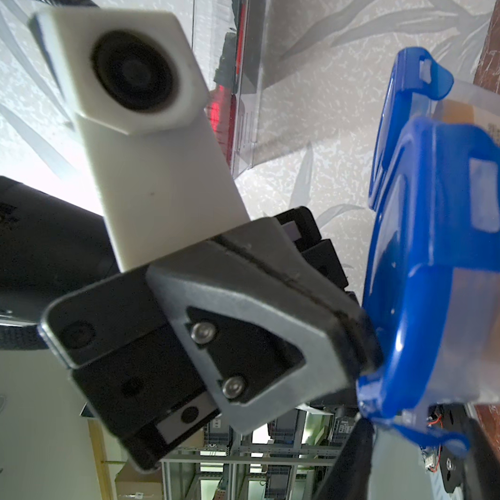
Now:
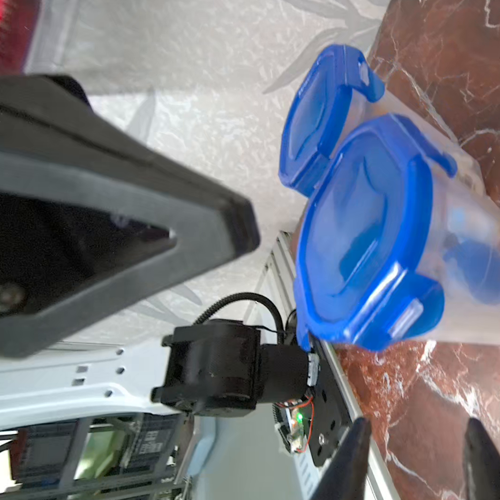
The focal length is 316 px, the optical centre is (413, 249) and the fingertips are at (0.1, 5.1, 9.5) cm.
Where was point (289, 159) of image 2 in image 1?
[373, 180]
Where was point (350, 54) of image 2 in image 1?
[410, 55]
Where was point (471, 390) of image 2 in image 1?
out of view
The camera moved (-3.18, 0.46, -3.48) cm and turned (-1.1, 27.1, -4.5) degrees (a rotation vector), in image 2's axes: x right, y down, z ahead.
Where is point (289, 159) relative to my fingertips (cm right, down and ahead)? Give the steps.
In image 1: (373, 180)
Lens distortion: small
With the camera's turn undone = (373, 180) rotated by (1.1, -27.1, 4.5) degrees = (205, 149)
Shift in x = 205 - 289 = -84 px
Pixels from centre = 205 - 413 = -208 px
Depth = (focal length * move right - pixels from centre * move ahead) / shift = (316 * (-3.18) - (-208) * (-3.48)) / (-84) = (-1004.88 - 723.84) / (-84) = -1728.72 / (-84) = 20.6 cm
Right of the camera ~ -8.0 cm
Down from the camera ~ -5.5 cm
Offset = (right, down, depth) - fingertips = (-8.0, -5.5, 20.6) - (0.1, 5.1, 9.5) = (-8.1, -10.6, 11.1) cm
Would closing now pinch that exact spot? no
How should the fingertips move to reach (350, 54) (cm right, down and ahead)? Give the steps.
In image 1: (410, 55)
Lens distortion: small
With the camera's turn undone = (410, 55) rotated by (1.1, -27.1, 4.5) degrees = (265, 17)
Shift in x = 265 - 350 = -85 px
Pixels from centre = 265 - 413 = -148 px
Depth = (focal length * move right - pixels from centre * move ahead) / shift = (316 * (-3.18) - (-148) * (-3.48)) / (-85) = (-1004.88 - 515.04) / (-85) = -1519.92 / (-85) = 17.9 cm
Right of the camera ~ -3.6 cm
Down from the camera ~ -10.3 cm
Offset = (right, down, depth) - fingertips = (-3.6, -10.3, 17.9) - (0.1, 5.1, 9.5) = (-3.7, -15.4, 8.4) cm
Would closing now pinch that exact spot? no
